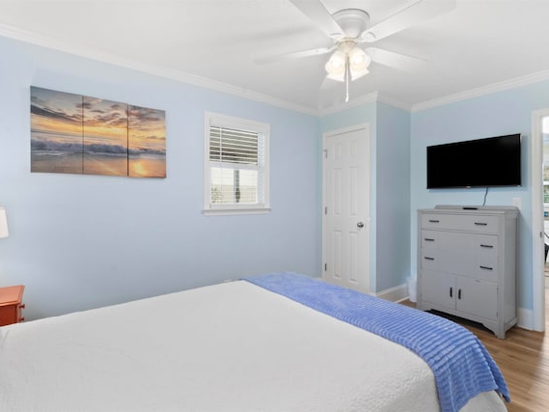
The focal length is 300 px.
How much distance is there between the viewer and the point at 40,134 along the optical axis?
2322 mm

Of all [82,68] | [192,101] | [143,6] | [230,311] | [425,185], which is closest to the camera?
[230,311]

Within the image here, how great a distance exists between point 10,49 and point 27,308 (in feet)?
6.18

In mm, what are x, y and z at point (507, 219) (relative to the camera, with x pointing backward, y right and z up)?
(-2668, 2165, -125)

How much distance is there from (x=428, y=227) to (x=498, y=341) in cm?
117

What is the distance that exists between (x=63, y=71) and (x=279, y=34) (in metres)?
1.72

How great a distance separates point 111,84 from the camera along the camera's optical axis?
2.61 metres

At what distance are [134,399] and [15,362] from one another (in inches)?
22.7

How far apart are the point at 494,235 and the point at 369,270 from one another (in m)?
1.31

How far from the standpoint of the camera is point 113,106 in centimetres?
260

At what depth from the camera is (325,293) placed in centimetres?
182

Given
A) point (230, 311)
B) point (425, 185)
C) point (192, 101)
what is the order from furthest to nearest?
point (425, 185) > point (192, 101) > point (230, 311)

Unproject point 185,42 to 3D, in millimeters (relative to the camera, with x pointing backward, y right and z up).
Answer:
(-2352, -685, 1267)

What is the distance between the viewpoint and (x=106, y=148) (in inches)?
101

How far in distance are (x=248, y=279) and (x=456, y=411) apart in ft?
4.91

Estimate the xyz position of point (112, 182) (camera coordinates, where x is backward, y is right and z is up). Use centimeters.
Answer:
(-262, -138, 20)

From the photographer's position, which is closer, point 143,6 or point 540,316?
point 143,6

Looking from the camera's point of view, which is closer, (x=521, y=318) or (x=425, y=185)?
(x=521, y=318)

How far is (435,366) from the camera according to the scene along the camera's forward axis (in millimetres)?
1081

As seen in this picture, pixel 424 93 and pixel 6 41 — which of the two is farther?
pixel 424 93

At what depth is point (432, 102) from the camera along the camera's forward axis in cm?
347

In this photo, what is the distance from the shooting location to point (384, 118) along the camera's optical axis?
3.42 metres

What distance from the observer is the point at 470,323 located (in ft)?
9.59
